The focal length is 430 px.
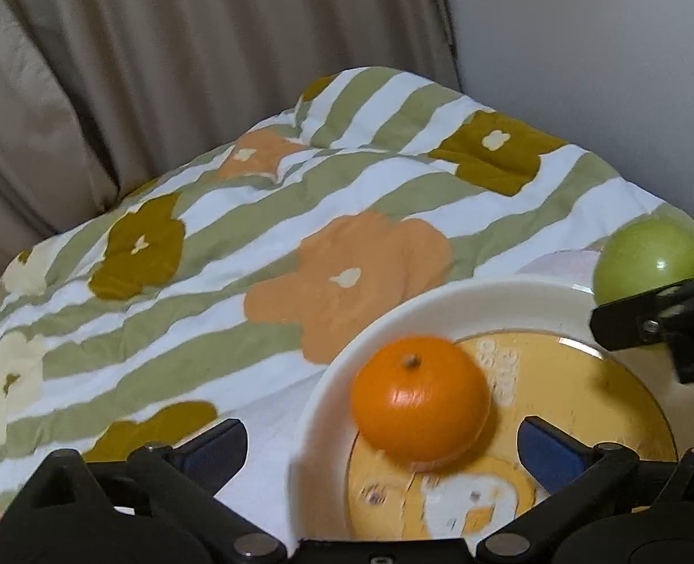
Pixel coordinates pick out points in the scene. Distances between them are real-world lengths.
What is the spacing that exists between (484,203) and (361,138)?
0.382 metres

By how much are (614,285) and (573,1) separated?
0.853 meters

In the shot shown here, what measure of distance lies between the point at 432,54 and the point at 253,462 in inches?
49.46

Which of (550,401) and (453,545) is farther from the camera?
(550,401)

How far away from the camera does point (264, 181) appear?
801mm

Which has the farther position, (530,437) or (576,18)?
(576,18)

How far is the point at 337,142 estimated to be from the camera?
913 millimetres

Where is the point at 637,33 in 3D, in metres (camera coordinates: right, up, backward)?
(0.514, 0.480, -0.548)

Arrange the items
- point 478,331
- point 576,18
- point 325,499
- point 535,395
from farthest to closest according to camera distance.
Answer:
point 576,18 → point 478,331 → point 535,395 → point 325,499

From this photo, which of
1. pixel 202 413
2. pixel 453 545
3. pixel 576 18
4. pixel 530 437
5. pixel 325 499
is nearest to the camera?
pixel 453 545

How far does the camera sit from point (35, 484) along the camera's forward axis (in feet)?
0.229

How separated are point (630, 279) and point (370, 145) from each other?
0.782m

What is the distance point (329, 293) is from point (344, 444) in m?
0.367

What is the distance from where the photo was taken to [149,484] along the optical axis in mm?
79

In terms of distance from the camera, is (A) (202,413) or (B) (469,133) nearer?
(A) (202,413)

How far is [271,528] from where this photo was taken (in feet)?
0.616

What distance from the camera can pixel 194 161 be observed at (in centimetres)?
108.8

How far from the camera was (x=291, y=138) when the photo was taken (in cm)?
100.2

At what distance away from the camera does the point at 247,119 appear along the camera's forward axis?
1.149 meters

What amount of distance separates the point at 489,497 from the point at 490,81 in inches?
46.56

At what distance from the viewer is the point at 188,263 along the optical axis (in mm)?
699

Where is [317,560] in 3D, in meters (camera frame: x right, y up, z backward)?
(-0.005, -0.043, -0.055)

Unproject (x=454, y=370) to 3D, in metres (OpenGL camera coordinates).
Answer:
(0.045, -0.037, -0.170)
